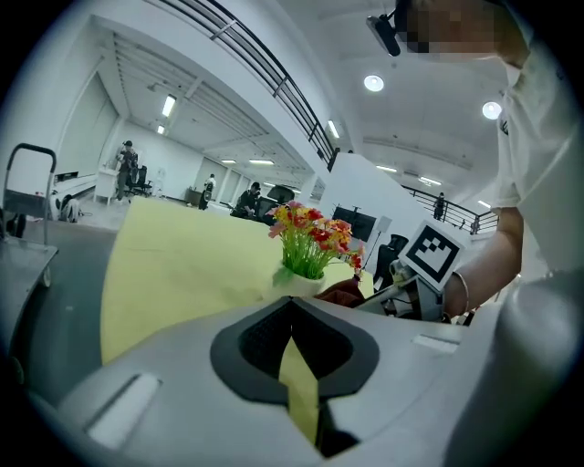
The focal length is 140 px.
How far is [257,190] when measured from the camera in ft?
9.71

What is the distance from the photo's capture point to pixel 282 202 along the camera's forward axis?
1582mm

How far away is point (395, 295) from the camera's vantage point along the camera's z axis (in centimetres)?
13.5
